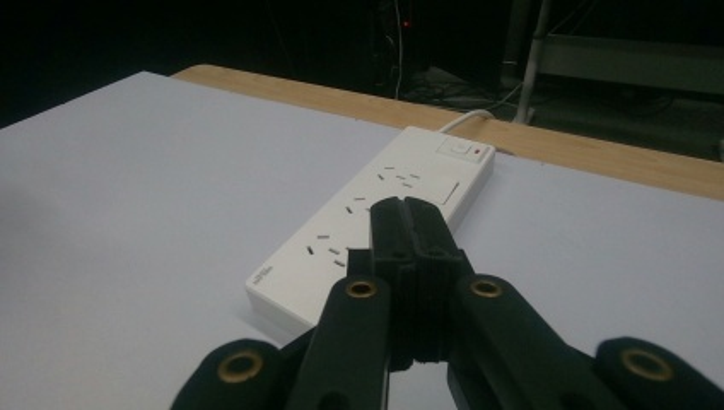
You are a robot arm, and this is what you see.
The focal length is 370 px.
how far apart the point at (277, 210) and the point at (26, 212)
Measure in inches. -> About 8.9 inches
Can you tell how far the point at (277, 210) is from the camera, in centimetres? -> About 31.0 centimetres
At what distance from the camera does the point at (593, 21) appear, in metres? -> About 1.687 metres
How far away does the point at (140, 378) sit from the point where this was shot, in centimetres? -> About 20.5 centimetres
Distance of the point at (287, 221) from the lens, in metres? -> About 0.300 metres
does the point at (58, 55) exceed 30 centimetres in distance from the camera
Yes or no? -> Yes
